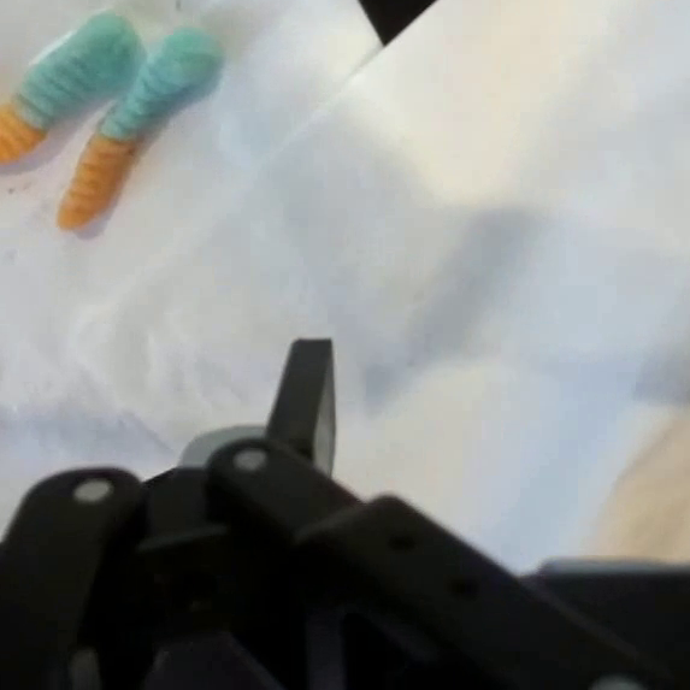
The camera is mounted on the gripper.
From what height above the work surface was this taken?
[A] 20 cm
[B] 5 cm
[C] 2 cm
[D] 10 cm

A

